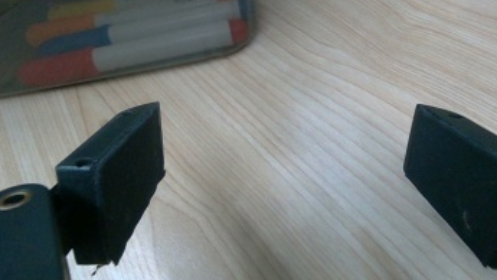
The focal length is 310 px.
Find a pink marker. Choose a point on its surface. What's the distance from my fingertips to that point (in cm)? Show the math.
Where the fingertips would meet: pixel (277, 124), depth ~ 11.2 cm
Pink marker: pixel (81, 65), depth ~ 18.4 cm
Ahead = object depth - fingertip depth = 18.4 - 11.2 = 7.2 cm
Right of the fingertips ~ -11.0 cm
Down from the fingertips ~ -3.1 cm
Distance = sqrt(ahead**2 + right**2 + down**2) = sqrt(7.2**2 + (-11.0)**2 + (-3.1)**2) = 13.5 cm
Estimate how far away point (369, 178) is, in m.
0.136
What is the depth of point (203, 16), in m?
0.190
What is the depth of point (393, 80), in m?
0.167
